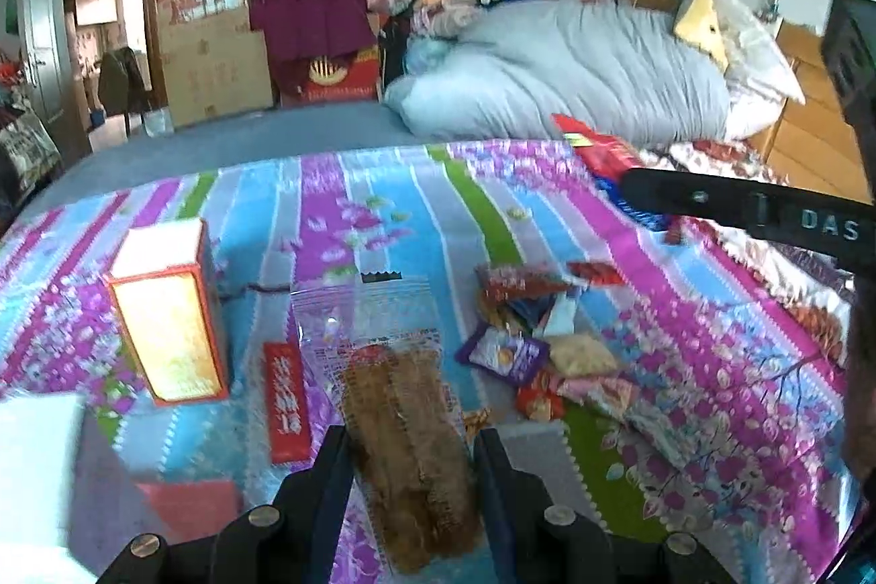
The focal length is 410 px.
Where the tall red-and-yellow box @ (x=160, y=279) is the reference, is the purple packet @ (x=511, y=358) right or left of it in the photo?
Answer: Right.
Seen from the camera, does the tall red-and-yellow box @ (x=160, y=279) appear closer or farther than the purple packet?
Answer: Closer.
